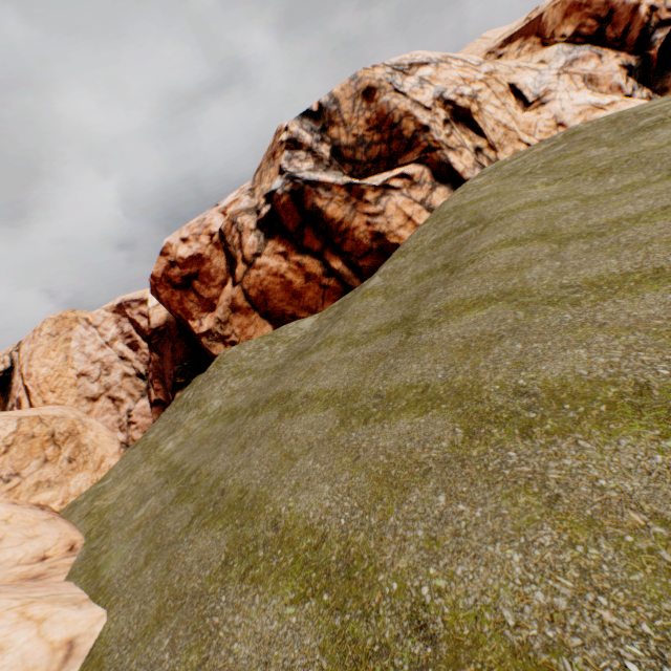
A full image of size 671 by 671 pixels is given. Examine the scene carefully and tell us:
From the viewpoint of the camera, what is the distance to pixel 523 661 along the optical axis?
2316 millimetres

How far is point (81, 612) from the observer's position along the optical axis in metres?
6.73

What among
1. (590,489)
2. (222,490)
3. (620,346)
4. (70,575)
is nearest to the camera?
(590,489)

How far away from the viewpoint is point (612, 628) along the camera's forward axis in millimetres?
2244

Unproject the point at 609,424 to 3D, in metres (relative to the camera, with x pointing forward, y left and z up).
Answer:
(3.57, -2.92, -0.94)

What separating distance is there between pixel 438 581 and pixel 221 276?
26277 mm

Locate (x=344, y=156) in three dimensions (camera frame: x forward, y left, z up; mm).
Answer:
(23875, -634, 12721)

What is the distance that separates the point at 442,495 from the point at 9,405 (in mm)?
84399

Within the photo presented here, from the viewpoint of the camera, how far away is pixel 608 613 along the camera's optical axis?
2.32 metres

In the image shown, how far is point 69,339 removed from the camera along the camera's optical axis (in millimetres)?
55688

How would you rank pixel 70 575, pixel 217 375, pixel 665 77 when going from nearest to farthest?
1. pixel 70 575
2. pixel 217 375
3. pixel 665 77

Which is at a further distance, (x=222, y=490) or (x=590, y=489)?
(x=222, y=490)

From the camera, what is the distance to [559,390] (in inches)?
170

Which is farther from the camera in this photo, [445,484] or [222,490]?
[222,490]

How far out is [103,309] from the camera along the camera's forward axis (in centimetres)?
5588

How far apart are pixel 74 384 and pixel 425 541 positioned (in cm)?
6529

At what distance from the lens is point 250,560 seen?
4.95m

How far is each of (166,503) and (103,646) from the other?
4.75m

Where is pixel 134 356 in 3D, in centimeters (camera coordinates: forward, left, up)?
(5084, 3043, -326)

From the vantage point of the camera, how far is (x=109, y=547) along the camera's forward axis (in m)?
10.4

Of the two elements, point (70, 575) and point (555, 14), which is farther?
point (555, 14)

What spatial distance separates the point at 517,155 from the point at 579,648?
23.4 m

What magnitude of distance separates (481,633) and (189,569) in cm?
523
